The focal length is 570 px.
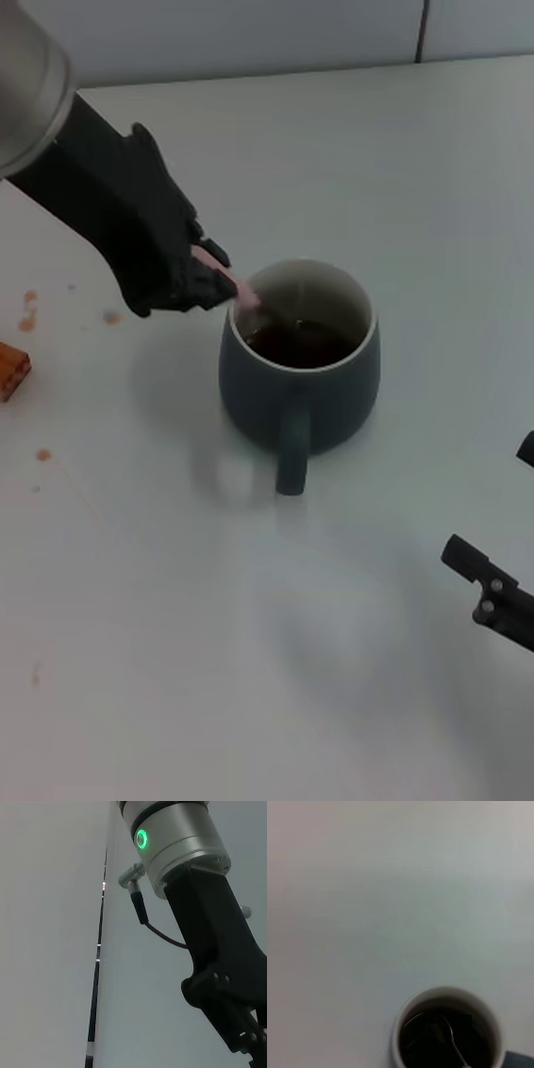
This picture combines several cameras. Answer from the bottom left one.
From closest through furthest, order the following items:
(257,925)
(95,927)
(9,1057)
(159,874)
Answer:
(159,874) < (257,925) < (9,1057) < (95,927)

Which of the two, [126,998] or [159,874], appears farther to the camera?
[126,998]

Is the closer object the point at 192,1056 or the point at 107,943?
the point at 192,1056

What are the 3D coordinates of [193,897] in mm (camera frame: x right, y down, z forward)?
(38, -24, 362)

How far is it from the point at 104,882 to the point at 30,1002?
0.806 ft

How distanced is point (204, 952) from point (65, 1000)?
2.016 feet

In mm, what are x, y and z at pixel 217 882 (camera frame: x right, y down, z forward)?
(55, -34, 372)

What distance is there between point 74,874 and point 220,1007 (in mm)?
653

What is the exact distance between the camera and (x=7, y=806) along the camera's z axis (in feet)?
2.926

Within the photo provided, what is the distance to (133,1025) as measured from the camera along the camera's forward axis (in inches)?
36.18

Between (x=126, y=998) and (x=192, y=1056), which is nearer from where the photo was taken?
(x=192, y=1056)

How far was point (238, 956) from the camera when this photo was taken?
354 mm

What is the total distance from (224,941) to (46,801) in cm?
64.9

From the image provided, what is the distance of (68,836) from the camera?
95.9cm

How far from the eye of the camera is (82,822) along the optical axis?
978 millimetres

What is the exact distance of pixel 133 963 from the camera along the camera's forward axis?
93.6 cm

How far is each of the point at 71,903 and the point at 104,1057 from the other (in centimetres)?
26.2

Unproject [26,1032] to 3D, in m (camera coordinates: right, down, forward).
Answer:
(-0.163, 0.151, 0.901)

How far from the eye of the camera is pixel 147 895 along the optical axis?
927 mm

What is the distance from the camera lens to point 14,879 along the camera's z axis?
897 millimetres

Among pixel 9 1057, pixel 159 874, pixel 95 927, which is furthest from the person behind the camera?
pixel 95 927

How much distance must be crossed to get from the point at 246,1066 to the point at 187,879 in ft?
1.449

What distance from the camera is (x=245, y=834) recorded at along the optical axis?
2.578 ft
